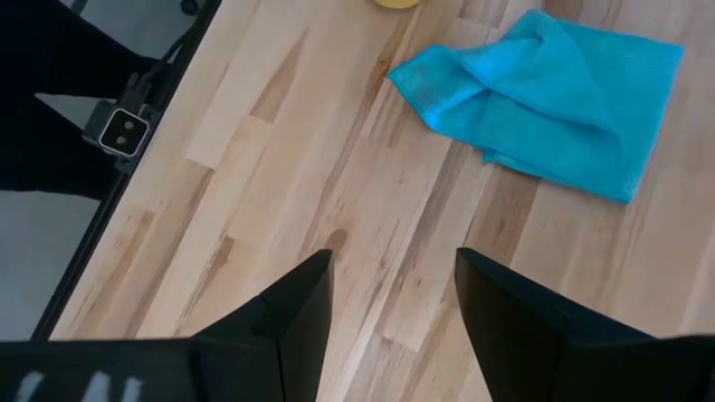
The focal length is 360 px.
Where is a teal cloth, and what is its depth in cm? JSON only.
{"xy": [550, 96], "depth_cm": 31.7}
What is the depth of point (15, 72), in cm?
55.1
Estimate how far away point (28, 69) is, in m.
0.567
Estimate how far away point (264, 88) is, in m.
0.396
